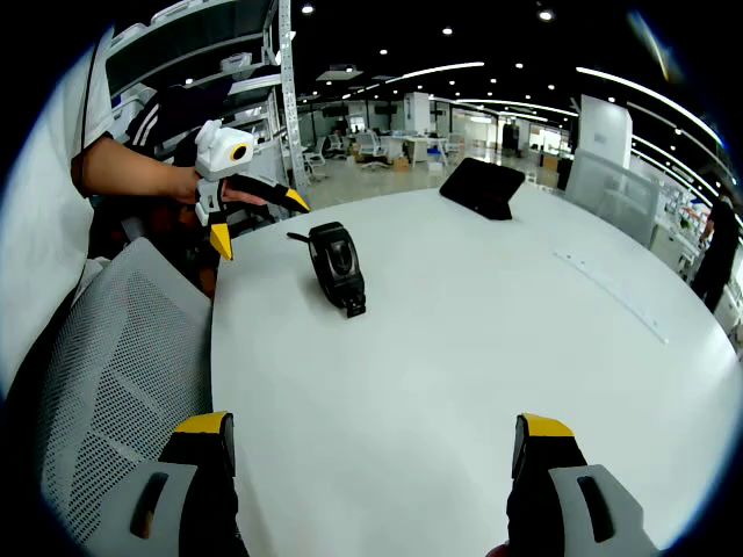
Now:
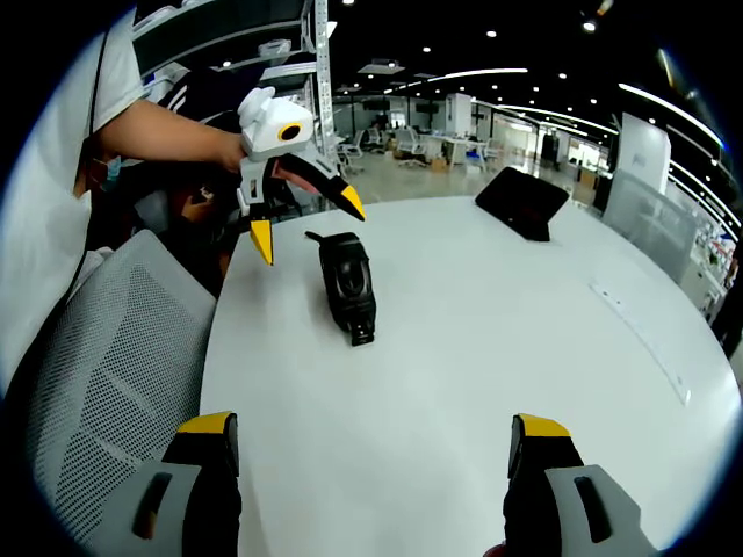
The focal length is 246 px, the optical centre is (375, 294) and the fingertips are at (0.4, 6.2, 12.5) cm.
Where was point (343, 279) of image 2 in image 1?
[334, 257]
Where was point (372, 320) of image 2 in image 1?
[362, 293]
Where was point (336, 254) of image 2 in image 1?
[324, 240]
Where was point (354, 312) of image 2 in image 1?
[346, 288]
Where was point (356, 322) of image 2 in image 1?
[349, 296]
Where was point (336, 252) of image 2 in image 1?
[324, 238]
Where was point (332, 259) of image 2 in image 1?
[322, 244]
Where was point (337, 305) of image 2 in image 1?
[330, 284]
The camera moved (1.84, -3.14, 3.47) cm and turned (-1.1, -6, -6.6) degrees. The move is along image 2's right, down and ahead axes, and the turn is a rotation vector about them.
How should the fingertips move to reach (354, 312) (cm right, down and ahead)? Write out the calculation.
Same point in image 1: (346, 288)
Lens distortion: small
With the camera's turn undone = (346, 288) rotated by (1.1, 6, 6.6) degrees = (373, 282)
Shift in y = 282 - 312 = -30 px
Pixels from centre = 282 - 294 = -12 px
Depth = (focal length × move down - pixels from centre × move ahead) / shift = (246 × (-3.14) - (-12) × 3.47) / (-30) = (-772.44 - (-41.64)) / (-30) = -730.8 / (-30) = 24.4 cm
Right of the camera = (x - centre x) × depth / focal length = (354 - 375) × 24.4 / 246 = -2.1 cm
Down from the camera = (y - centre y) × depth / focal length = (312 - 294) × 24.4 / 246 = 1.8 cm
From the fingertips = (right, down, depth) - fingertips = (-2.1, 1.8, 24.4) - (0.4, 6.2, 12.5) = (-2.5, -4.4, 11.9) cm
Between the fingers? no
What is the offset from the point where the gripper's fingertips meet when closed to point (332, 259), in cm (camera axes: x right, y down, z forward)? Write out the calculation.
Same point in image 1: (322, 244)
Lens distortion: small
With the camera's turn undone = (322, 244) rotated by (1.1, 6, 6.6) degrees = (354, 236)
Shift in y = 236 - 259 = -23 px
Pixels from centre = 236 - 294 = -58 px
Depth = (focal length × move down - pixels from centre × move ahead) / shift = (246 × (-3.14) - (-58) × 3.47) / (-23) = (-772.44 - (-201.26)) / (-23) = -571.18 / (-23) = 24.8 cm
Right of the camera = (x - centre x) × depth / focal length = (332 - 375) × 24.8 / 246 = -4.3 cm
Down from the camera = (y - centre y) × depth / focal length = (259 - 294) × 24.8 / 246 = -3.5 cm
From the fingertips = (right, down, depth) - fingertips = (-4.3, -3.5, 24.8) - (0.4, 6.2, 12.5) = (-4.7, -9.7, 12.3) cm
Between the fingers? no
